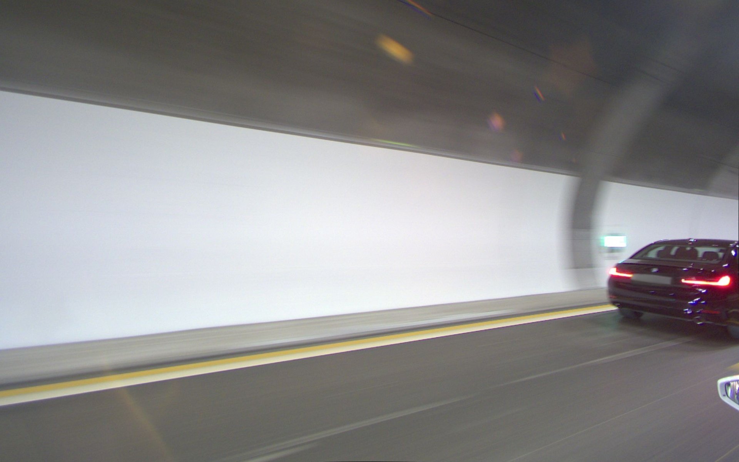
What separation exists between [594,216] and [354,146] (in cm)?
812

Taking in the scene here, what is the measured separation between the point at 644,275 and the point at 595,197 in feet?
22.4

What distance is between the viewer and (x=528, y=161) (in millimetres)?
9207

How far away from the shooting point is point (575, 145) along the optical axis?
970 cm

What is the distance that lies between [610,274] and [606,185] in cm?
696

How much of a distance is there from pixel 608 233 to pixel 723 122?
5139mm

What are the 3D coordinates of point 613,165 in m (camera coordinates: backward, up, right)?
(-10.94, 1.89, 6.96)

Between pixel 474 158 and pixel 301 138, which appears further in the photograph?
pixel 474 158

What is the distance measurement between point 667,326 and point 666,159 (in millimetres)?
9649

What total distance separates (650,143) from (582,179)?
2620mm

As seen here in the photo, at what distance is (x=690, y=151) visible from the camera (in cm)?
1236

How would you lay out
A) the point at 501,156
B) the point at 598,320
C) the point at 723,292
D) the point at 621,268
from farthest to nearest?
the point at 501,156 > the point at 598,320 > the point at 621,268 > the point at 723,292

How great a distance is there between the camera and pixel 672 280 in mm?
4849

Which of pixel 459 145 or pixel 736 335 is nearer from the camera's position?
pixel 736 335

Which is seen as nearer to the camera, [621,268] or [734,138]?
[621,268]

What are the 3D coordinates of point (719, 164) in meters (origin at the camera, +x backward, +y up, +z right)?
(-13.69, 2.42, 12.54)

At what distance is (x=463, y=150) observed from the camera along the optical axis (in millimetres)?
8148

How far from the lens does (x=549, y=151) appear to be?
941cm

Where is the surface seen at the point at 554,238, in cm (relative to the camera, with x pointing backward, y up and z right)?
(-1032, -14, 495)

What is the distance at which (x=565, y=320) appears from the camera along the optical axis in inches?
257

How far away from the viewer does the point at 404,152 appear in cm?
747

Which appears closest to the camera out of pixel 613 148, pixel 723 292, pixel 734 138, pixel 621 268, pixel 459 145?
pixel 723 292

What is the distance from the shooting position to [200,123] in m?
5.63
